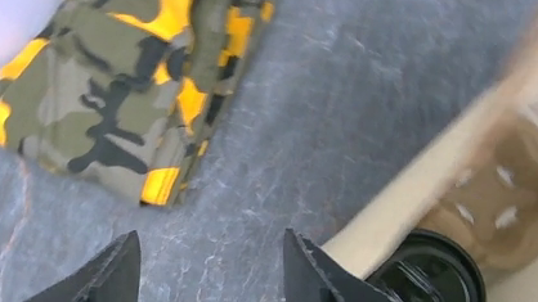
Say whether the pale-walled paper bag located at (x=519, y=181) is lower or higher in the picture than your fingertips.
higher
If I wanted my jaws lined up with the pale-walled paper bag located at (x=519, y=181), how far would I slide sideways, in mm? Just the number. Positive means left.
-238
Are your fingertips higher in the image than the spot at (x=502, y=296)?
yes
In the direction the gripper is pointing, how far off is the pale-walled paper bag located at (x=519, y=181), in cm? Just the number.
16.6
